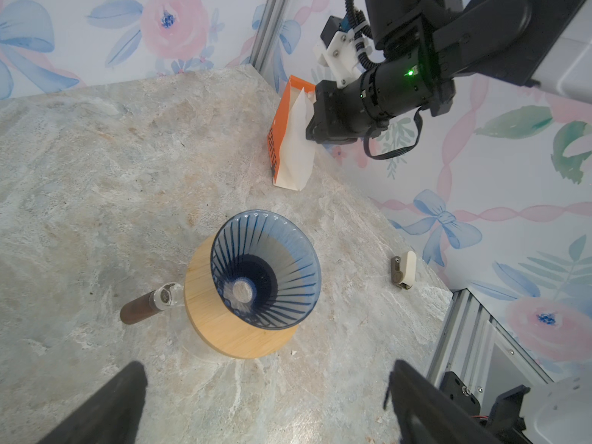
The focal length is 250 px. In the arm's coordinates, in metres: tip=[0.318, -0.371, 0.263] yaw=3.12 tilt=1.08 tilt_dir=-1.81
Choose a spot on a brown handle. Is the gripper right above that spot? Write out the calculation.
Brown handle: pixel (136, 311)
Going straight down, the gripper lands at: (187, 394)
Error right in the image ≈ -0.066 m
Error up in the image ≈ 0.065 m
Image right, in the arm's axes = (cos(yaw), sin(yaw)) = (cos(3.12), sin(3.12)) = (-1.000, 0.022)
Image up, in the arm's axes = (-sin(yaw), cos(yaw)) = (-0.022, -1.000)
Move = error right × image right + error up × image up = -0.066 × (-1.000, 0.022) + 0.065 × (-0.022, -1.000) = (0.065, -0.066) m
New position = tip + move = (0.318, -0.371) + (0.065, -0.066) = (0.383, -0.437) m
Length of the move = √(0.065² + (-0.066)²) = 0.093 m
Lined up (within 0.02 m)? 0.093 ≥ 0.02, so no
